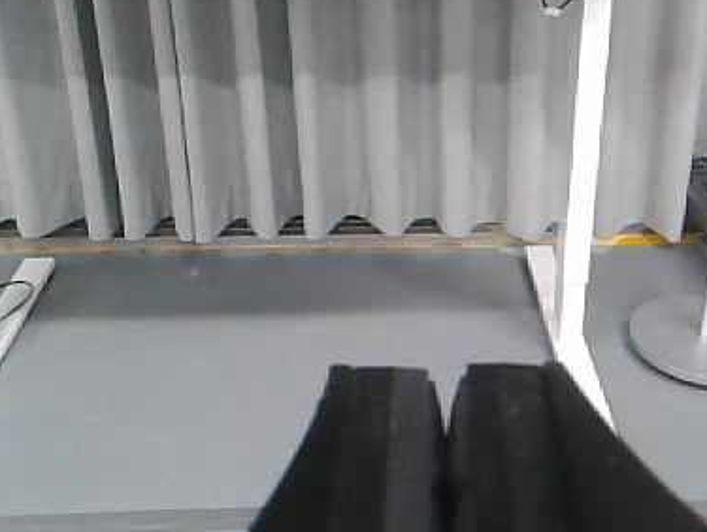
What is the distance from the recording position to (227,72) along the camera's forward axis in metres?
1.954

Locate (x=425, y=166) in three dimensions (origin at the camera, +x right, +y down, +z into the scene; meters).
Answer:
(0.159, -0.221, 2.077)

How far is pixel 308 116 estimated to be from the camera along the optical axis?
196.2 cm

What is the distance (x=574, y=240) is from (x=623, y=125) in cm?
51.6

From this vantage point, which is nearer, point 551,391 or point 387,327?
point 551,391

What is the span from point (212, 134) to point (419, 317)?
0.593 metres

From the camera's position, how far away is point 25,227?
214.2 cm

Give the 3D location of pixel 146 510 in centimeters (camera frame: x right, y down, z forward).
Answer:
(-29.8, 35.4, 145.3)

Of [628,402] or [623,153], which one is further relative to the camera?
[623,153]

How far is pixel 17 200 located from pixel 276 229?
549 mm

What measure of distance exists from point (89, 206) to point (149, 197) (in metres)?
0.124

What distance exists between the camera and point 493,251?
6.892 feet

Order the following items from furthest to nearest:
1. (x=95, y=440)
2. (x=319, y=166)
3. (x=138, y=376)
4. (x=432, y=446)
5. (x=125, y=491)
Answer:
(x=319, y=166) > (x=138, y=376) > (x=95, y=440) > (x=125, y=491) > (x=432, y=446)

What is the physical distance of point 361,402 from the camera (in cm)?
10.9

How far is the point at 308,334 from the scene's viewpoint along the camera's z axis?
6.019 ft

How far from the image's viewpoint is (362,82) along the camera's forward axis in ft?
6.445

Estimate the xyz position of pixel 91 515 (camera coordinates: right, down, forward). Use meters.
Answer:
(-0.373, 0.357, 1.446)

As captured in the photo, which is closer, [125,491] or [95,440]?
[125,491]

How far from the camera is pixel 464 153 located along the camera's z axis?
6.626 feet

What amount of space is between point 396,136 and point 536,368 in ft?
6.251

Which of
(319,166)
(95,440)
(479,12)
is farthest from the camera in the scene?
(319,166)

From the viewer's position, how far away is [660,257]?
2037 mm

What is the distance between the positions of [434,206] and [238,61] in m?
0.545
